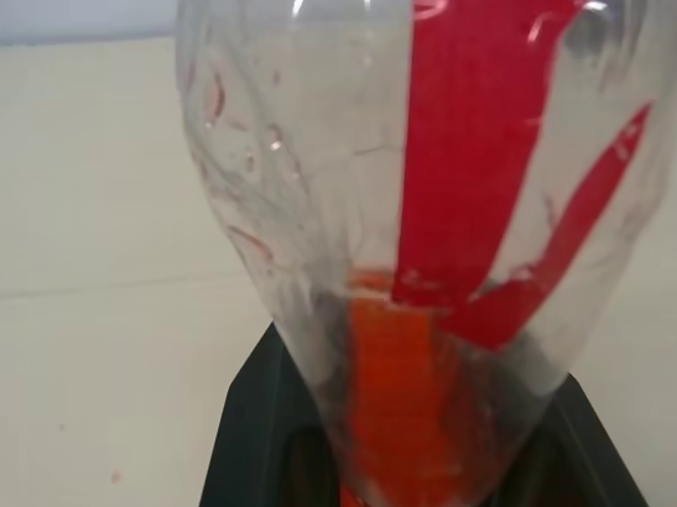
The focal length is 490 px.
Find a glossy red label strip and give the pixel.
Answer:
(485, 114)

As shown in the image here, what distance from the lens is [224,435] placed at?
6.1 centimetres

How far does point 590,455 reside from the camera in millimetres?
61

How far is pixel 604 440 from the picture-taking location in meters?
0.06

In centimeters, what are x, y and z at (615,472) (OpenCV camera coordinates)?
(3.4, 2.7, 5.9)

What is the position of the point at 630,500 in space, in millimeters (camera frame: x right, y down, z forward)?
(34, 29, 57)

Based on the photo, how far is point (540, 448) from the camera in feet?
0.22

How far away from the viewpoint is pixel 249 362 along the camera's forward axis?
7.3 cm

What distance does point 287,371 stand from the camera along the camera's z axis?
6.8 centimetres

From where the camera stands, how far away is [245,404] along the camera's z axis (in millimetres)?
64

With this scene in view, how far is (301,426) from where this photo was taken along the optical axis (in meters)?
0.06
